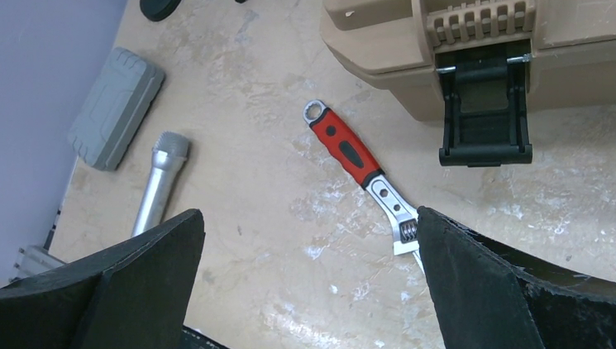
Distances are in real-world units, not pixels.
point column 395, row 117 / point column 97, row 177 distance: 54 cm
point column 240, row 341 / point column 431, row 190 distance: 29 cm
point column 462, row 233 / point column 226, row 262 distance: 40 cm
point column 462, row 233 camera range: 11 cm
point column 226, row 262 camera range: 47 cm
